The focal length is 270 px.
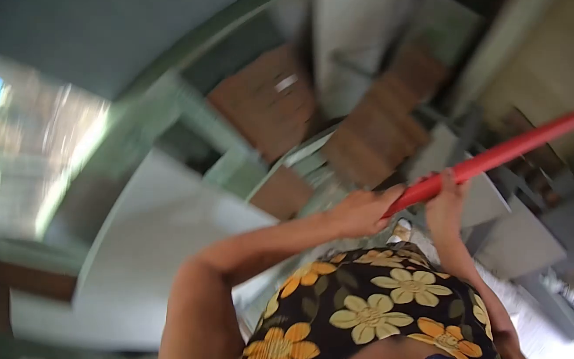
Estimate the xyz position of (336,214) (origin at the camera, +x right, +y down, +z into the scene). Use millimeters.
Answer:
(76, 54, 412)

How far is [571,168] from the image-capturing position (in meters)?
0.517

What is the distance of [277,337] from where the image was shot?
8.34 inches

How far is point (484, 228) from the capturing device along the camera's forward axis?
2.870 ft

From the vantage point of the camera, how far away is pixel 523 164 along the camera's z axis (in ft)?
2.324

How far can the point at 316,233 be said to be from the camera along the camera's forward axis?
0.394 metres

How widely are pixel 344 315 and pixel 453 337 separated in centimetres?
10.9

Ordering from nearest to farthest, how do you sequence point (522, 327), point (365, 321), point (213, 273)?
point (365, 321) < point (213, 273) < point (522, 327)

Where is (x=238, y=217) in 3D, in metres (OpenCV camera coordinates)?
(-0.160, 0.122, 0.881)

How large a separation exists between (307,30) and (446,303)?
91.6 cm

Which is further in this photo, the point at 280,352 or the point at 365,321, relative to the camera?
the point at 365,321

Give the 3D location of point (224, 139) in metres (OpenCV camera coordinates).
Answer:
(-0.266, -0.172, 1.128)

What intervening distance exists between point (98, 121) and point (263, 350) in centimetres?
90.5

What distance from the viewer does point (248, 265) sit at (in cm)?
35.7

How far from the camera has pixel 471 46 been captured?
2.209 ft

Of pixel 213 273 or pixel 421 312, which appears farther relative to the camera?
pixel 213 273

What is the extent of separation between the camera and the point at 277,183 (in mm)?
1147

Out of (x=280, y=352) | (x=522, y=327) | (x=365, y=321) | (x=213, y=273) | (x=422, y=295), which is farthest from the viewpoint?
(x=522, y=327)

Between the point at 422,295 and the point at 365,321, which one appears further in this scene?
the point at 422,295

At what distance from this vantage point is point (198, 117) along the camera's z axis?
0.970m

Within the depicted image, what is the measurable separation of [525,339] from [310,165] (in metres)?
1.556

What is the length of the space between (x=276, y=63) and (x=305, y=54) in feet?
0.360

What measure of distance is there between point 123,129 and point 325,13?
2.572 feet
